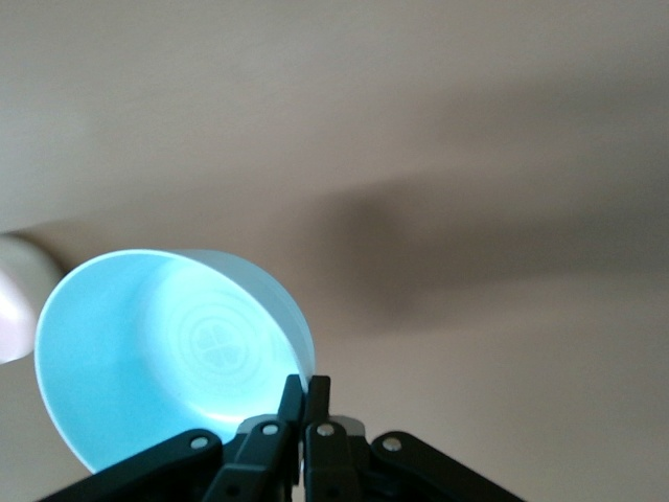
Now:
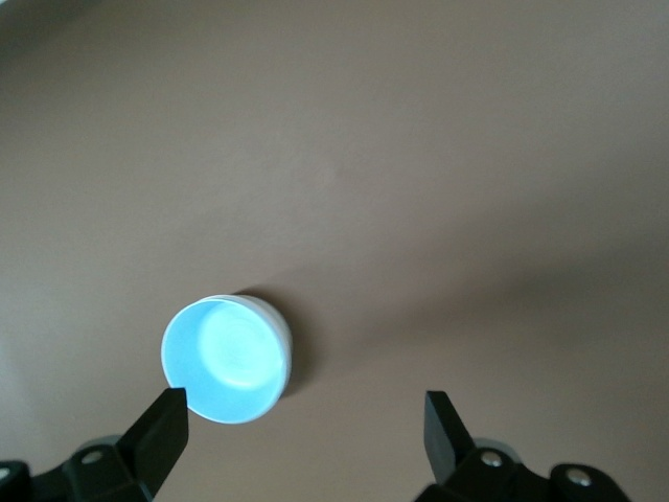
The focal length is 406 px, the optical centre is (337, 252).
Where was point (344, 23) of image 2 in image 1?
out of view
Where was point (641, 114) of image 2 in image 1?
[442, 123]
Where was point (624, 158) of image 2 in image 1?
[414, 173]
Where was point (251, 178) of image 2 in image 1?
out of view
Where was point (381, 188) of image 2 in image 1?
[142, 150]
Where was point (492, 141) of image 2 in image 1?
[266, 119]
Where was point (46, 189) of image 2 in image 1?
out of view
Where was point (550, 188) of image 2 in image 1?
[327, 191]
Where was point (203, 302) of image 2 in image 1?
out of view
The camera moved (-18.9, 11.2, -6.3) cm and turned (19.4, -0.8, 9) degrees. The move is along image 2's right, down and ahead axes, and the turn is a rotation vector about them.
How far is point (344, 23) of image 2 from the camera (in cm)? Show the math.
Match in image 1: out of view, so can't triangulate
Depth by eye ~ 36.6 cm
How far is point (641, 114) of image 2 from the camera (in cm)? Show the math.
Match in image 1: (442, 123)
Lens distortion: small
With the camera's turn undone = (442, 123) rotated by (-19.4, 0.8, -9) degrees = (432, 250)
Disparity in x = 432 - 641 = -209 px
Pixels from centre = 432 - 337 = 95 px
Depth = (focal length * move right - pixels from centre * move ahead) / disparity = (406 * (-18.9) - 95 * (-6.3)) / (-209) = (-7673.4 - (-598.5)) / (-209) = -7074.9 / (-209) = 33.9 cm
